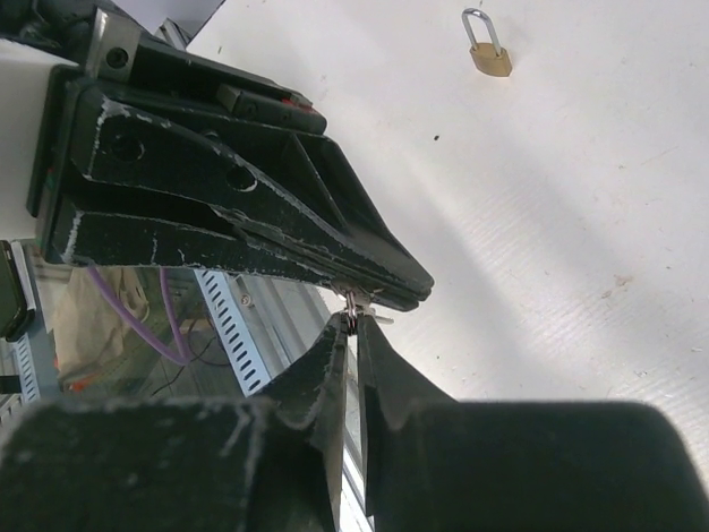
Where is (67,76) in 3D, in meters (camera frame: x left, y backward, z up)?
(0.079, -0.121, 0.052)

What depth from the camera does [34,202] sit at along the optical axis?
136 millimetres

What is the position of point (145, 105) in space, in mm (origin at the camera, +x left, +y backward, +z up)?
(59, -124, 45)

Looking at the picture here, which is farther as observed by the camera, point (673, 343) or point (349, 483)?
point (349, 483)

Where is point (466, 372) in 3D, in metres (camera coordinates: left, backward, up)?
(-0.086, -0.337, -0.082)

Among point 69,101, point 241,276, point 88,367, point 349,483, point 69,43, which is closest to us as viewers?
point 69,101

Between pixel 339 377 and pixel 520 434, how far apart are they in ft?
0.208

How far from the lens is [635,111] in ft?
1.020

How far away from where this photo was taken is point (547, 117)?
13.42 inches

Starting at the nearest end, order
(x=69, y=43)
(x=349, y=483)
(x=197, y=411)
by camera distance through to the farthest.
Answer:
(x=197, y=411) → (x=69, y=43) → (x=349, y=483)

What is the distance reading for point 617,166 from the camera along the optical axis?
31.0cm

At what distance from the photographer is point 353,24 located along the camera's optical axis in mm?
453

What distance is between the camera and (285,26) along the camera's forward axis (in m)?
0.501

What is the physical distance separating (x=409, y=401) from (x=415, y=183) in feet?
1.073

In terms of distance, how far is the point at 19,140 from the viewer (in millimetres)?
124

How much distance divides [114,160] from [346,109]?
0.348m

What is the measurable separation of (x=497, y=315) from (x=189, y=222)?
0.255 m

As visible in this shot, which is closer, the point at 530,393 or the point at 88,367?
the point at 530,393

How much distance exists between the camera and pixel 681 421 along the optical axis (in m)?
0.268

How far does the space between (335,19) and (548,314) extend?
36.8 centimetres

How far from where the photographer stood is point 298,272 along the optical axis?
6.25 inches

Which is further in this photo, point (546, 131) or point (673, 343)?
point (546, 131)

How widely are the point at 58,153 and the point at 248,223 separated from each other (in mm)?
57
